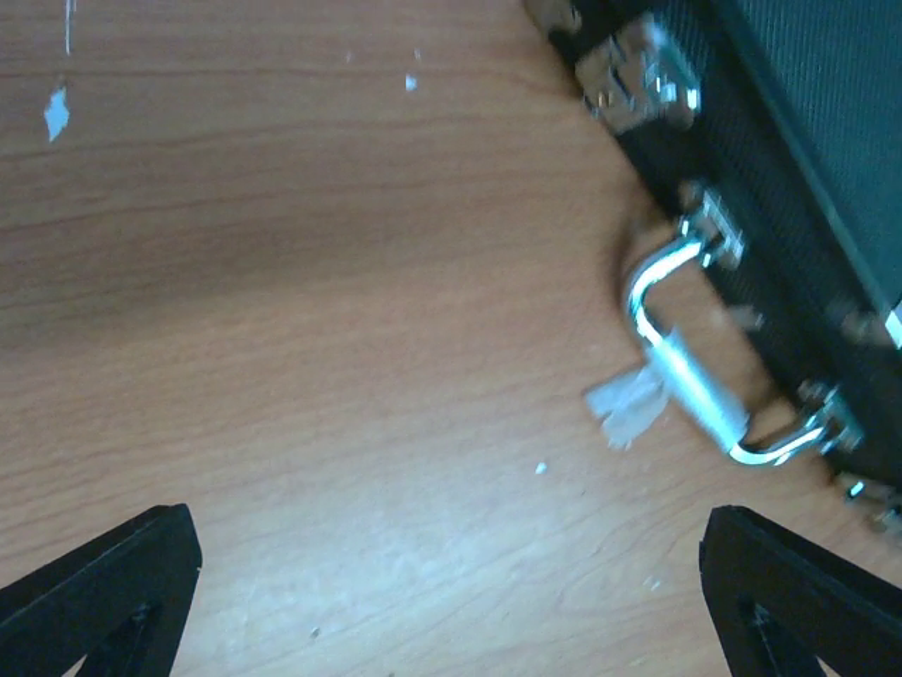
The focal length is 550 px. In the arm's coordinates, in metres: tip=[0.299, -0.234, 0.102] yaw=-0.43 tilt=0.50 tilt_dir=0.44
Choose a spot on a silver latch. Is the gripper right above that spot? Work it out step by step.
Silver latch: at (637, 78)
Going straight down, the gripper lands at: (358, 433)
Gap right in the picture ≈ 0.078 m
Gap up in the picture ≈ 0.110 m
Picture right, in the arm's axes = (cos(yaw), sin(yaw)) = (cos(-0.43), sin(-0.43)) = (0.909, -0.417)
Picture up, in the arm's axes = (-sin(yaw), cos(yaw)) = (0.417, 0.909)
Move = gap right × picture right + gap up × picture up = 0.078 × (0.909, -0.417) + 0.110 × (0.417, 0.909) = (0.117, 0.067) m
Target = tip + move = (0.299, -0.234) + (0.117, 0.067) = (0.416, -0.167) m
Length of the move = √(0.117² + 0.067²) = 0.135 m
Lined up (within 0.02 m)? 0.135 ≥ 0.02, so no
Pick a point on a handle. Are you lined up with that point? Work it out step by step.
Handle: at (709, 402)
Going straight down, the gripper lands at: (358, 433)
Gap right in the picture ≈ 0.131 m
Gap up in the picture ≈ 0.005 m
Picture right, in the arm's axes = (cos(yaw), sin(yaw)) = (cos(-0.43), sin(-0.43)) = (0.909, -0.417)
Picture up, in the arm's axes = (-sin(yaw), cos(yaw)) = (0.417, 0.909)
Move = gap right × picture right + gap up × picture up = 0.131 × (0.909, -0.417) + 0.005 × (0.417, 0.909) = (0.121, -0.050) m
Target = tip + move = (0.299, -0.234) + (0.121, -0.050) = (0.420, -0.284) m
Length of the move = √(0.121² + (-0.050)²) = 0.131 m
Lined up (within 0.02 m)? 0.131 ≥ 0.02, so no
